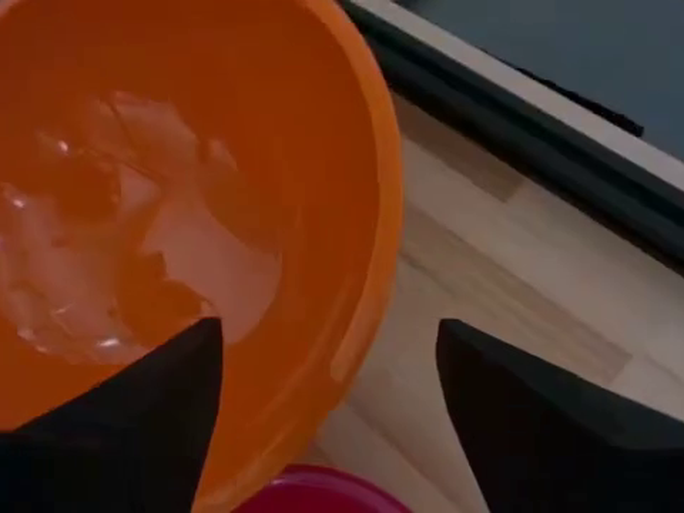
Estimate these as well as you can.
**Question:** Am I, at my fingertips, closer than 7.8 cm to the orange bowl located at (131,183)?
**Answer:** no

